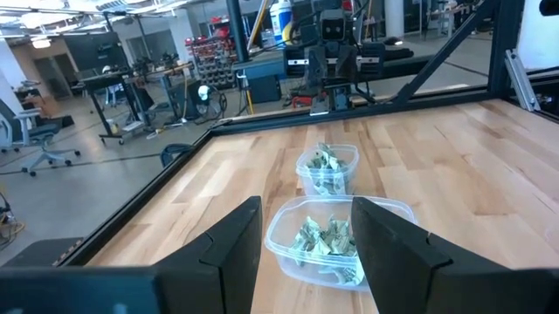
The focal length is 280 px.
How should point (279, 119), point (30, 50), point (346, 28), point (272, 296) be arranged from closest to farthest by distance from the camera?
point (272, 296) → point (346, 28) → point (279, 119) → point (30, 50)

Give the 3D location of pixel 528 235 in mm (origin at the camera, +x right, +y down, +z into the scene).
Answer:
(207, 64, 235)

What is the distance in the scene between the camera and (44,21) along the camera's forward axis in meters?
3.265

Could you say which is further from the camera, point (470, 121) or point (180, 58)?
point (180, 58)

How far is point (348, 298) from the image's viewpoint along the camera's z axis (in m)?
0.219

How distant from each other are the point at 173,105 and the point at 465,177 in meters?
3.400

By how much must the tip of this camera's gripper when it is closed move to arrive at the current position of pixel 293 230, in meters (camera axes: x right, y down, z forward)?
(0.001, 0.053, 0.180)

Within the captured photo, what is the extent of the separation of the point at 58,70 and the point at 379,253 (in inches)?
182.33

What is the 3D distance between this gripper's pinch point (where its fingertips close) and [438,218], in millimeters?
216

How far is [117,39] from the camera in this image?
330.0 centimetres

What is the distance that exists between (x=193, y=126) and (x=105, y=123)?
121.8cm

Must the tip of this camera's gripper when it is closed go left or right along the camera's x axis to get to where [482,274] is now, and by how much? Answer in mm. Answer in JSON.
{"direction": "right", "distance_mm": 23}

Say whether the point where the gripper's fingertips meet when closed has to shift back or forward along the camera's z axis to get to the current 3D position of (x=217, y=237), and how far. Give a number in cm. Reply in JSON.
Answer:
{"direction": "back", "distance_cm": 3.8}

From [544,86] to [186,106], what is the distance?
3213mm

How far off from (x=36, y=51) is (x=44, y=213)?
2491 mm

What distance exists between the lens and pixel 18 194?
2.419m

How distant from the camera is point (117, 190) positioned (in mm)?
2139

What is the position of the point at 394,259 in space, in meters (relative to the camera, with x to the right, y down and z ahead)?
(0.029, 0.026, 0.074)

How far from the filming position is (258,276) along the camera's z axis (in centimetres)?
25.2

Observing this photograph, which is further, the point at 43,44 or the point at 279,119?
the point at 43,44

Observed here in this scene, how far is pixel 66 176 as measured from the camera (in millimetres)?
2560

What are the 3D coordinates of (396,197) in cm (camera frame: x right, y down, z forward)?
(12.5, 4.1, 30.6)

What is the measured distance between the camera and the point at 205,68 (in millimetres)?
3385

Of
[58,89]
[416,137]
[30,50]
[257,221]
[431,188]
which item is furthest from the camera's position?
[58,89]

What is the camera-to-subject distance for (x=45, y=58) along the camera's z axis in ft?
11.353

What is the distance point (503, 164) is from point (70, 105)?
4.708 metres

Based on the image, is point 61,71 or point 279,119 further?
point 61,71
